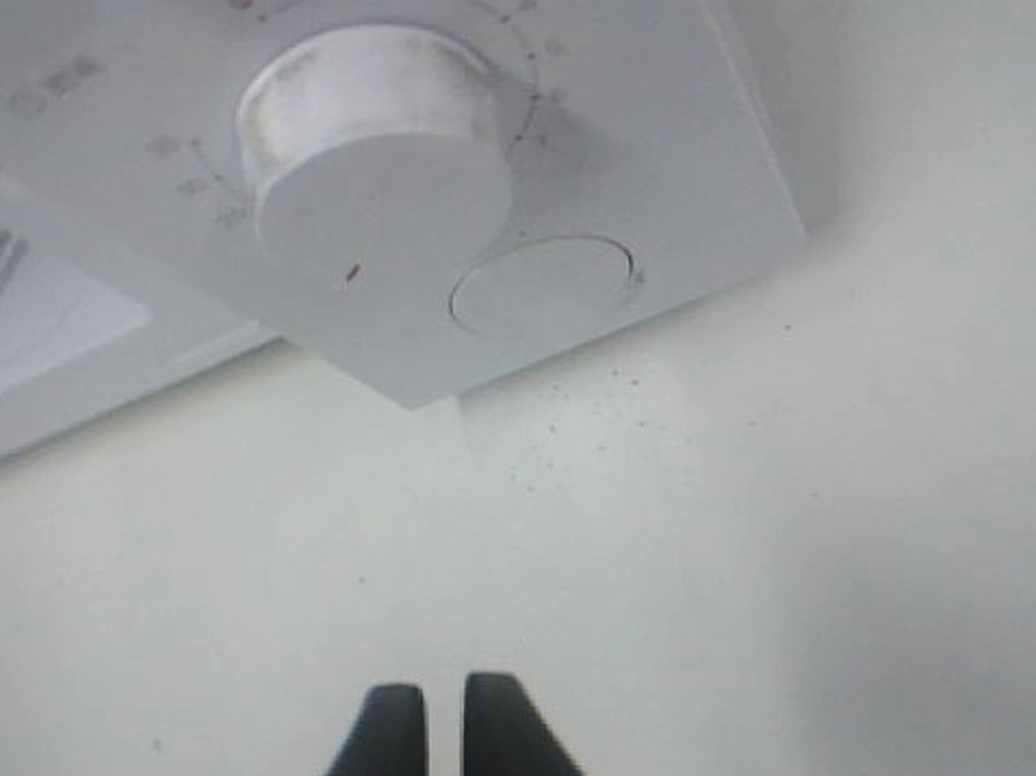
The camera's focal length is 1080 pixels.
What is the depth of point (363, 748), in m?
0.099
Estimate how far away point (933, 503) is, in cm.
20.9
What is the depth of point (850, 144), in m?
0.237
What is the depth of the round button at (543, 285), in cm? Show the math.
True size ≈ 3.4 cm
Opposite edges: (454, 311), (629, 261)
Size in the image = sqrt((629 - 454)^2 + (311 - 261)^2) = 182 px
Distance = focal length * true size / size in the image = 1080 * 3.4 / 182 = 20.2 cm
